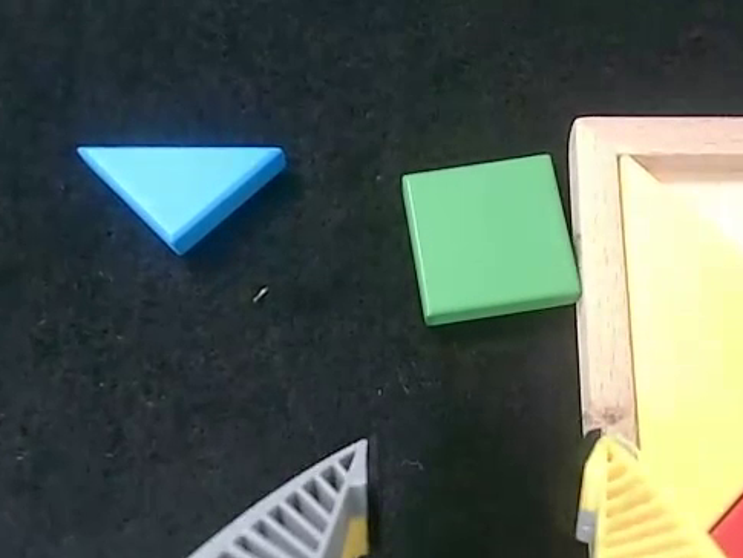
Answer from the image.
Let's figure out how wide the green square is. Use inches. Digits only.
1.4

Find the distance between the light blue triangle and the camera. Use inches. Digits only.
6.3

